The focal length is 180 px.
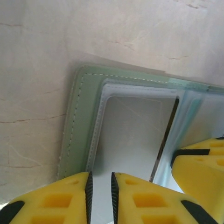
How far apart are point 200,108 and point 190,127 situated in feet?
0.05

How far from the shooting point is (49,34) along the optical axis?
0.212ft

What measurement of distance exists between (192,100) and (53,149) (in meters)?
0.09

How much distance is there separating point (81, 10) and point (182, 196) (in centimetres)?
7.7

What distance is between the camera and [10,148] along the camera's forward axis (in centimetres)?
7.3

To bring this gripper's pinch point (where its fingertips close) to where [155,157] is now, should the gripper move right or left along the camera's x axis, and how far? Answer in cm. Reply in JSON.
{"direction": "right", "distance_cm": 3.3}

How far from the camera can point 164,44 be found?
0.322ft

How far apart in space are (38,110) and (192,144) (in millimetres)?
113

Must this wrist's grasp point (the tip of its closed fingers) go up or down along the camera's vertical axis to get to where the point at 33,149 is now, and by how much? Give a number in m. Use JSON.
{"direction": "up", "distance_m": 0.019}

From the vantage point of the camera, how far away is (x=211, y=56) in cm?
12.6

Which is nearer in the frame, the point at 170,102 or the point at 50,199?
the point at 50,199

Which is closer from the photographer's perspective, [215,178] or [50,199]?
[50,199]

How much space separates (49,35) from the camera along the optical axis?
6.5cm

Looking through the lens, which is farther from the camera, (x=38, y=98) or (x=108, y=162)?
(x=108, y=162)

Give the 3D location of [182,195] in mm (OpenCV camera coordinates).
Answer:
(25, 30, 67)

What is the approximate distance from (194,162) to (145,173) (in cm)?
3.2

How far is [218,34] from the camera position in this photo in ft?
0.40

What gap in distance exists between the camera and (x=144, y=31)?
0.09 meters

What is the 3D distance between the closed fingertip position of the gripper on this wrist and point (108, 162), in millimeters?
11

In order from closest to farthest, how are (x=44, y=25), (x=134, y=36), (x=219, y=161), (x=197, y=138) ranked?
(x=44, y=25) → (x=134, y=36) → (x=219, y=161) → (x=197, y=138)

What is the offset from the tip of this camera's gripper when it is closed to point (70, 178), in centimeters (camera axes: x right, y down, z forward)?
(-1.3, -0.6, -1.3)

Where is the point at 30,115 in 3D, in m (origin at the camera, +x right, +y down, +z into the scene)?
(-0.033, 0.001, 0.072)

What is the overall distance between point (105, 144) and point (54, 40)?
5.4 cm

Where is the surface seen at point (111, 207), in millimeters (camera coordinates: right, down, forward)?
(0, 61, 117)

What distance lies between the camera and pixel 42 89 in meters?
0.07

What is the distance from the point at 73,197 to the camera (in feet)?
0.21

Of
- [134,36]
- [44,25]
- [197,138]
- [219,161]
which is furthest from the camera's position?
[197,138]
